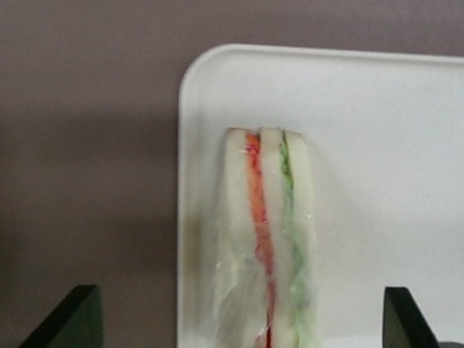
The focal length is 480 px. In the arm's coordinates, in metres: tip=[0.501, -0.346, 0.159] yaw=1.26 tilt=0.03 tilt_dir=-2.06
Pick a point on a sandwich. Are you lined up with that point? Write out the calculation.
Sandwich: at (270, 264)
Spot straight below the gripper: (264, 202)
Gap right in the picture ≈ 0.004 m
Gap up in the picture ≈ -0.027 m
Picture right, in the arm's axes = (cos(yaw), sin(yaw)) = (cos(1.26), sin(1.26)) = (0.306, 0.952)
Picture up, in the arm's axes = (-sin(yaw), cos(yaw)) = (-0.952, 0.306)
Move = gap right × picture right + gap up × picture up = 0.004 × (0.306, 0.952) + (-0.027) × (-0.952, 0.306) = (0.027, -0.004) m
Goal = tip + move = (0.501, -0.346) + (0.027, -0.004) = (0.528, -0.350) m
Length of the move = √(0.027² + (-0.004)²) = 0.027 m
Lined up (within 0.02 m)? 0.027 ≥ 0.02, so no
